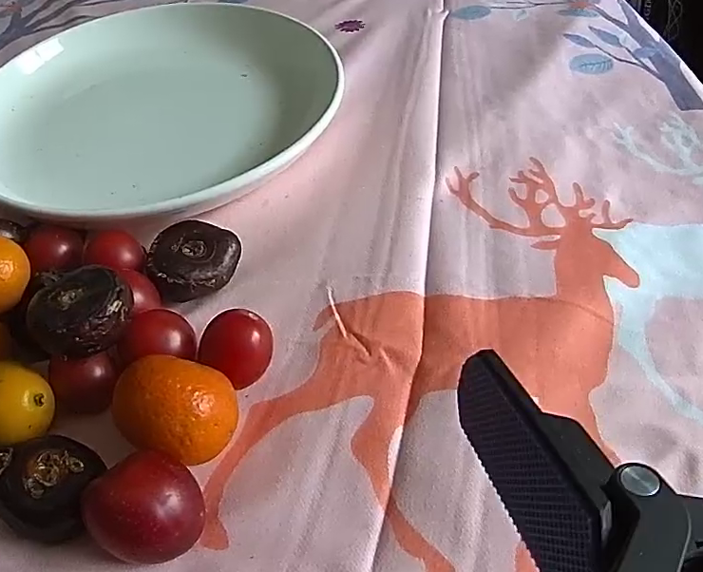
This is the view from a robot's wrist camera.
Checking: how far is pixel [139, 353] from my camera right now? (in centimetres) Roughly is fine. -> 22 centimetres or so.
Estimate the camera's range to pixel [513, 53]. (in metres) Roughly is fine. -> About 0.43 metres.
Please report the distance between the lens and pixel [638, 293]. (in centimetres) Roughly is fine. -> Somewhere near 27 centimetres.
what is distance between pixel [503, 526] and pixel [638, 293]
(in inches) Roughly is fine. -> It comes to 6 inches.
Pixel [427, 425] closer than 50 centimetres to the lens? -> yes
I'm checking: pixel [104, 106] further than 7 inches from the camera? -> yes
